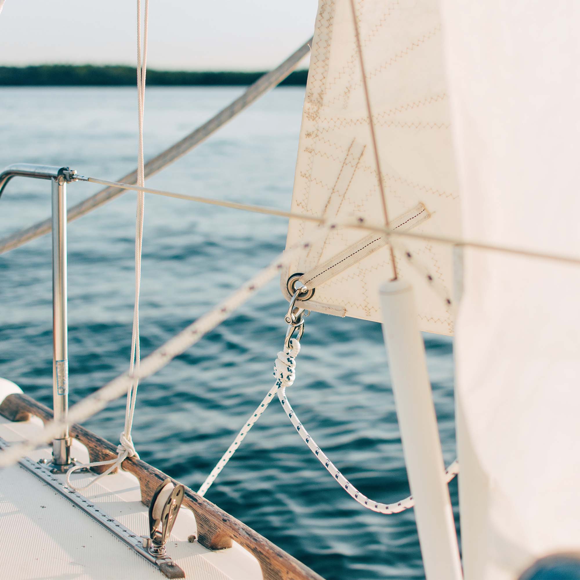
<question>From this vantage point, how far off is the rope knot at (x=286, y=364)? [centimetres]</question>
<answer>160cm</answer>
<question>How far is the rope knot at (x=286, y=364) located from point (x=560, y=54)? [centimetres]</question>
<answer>65cm</answer>
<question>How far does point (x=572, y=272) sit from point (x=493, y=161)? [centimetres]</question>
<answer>15cm</answer>
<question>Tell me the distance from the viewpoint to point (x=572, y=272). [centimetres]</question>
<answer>112cm</answer>
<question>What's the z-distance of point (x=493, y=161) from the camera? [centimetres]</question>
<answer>110cm</answer>
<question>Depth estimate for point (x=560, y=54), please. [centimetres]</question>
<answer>115cm</answer>
